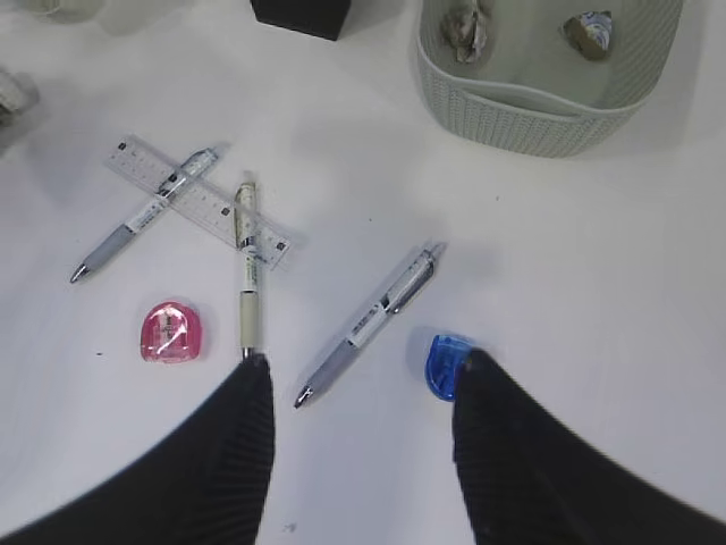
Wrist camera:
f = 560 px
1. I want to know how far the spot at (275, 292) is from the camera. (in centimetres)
The depth is 40.0 centimetres.
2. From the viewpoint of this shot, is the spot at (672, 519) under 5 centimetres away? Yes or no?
no
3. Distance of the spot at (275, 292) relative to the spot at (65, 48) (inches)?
I get 11.2 inches.
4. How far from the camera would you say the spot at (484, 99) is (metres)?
0.346 metres, roughly.
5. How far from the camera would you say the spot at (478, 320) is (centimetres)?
That's 38.4 centimetres.
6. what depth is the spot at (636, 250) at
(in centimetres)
39.0 centimetres, roughly.
